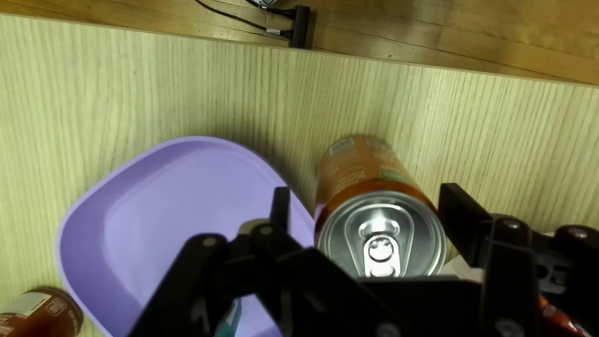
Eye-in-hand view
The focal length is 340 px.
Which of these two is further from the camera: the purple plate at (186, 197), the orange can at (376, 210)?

Probably the purple plate.

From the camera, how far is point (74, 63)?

About 233 millimeters.

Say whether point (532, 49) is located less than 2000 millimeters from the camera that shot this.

yes

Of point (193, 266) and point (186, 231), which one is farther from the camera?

Point (186, 231) is the more distant one.

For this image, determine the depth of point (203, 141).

213 millimeters, roughly.

